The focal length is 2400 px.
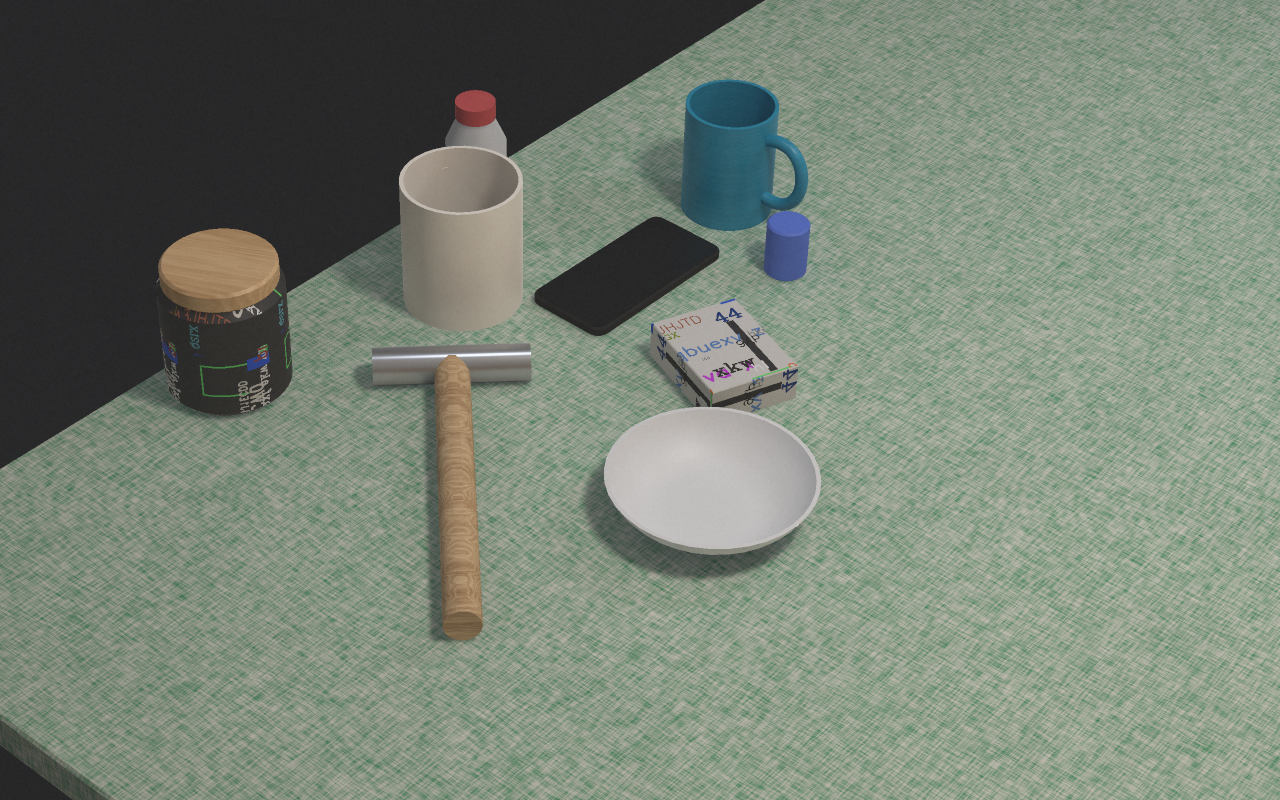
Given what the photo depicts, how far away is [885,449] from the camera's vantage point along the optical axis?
5.398 ft

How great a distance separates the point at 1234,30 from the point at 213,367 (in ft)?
3.25

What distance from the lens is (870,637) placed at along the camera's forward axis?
4.930 feet

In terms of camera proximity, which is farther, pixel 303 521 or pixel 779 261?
pixel 779 261

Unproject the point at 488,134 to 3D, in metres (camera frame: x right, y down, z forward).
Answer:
(-0.112, -0.195, 1.770)

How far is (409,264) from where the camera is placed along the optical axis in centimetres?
172.0

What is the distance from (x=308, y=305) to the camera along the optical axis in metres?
1.75

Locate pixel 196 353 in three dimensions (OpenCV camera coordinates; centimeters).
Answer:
(-29.8, -3.1, 161.3)

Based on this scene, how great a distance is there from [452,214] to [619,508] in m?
0.26

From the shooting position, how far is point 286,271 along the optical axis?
2966 mm

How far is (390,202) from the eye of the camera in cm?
308.9

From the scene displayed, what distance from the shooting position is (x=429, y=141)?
3.20m

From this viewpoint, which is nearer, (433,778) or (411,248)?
(433,778)

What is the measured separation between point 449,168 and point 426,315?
0.11 metres

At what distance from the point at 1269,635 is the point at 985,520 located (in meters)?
0.20

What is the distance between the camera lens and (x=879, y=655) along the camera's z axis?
4.890ft

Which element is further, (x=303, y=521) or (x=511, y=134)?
(x=511, y=134)
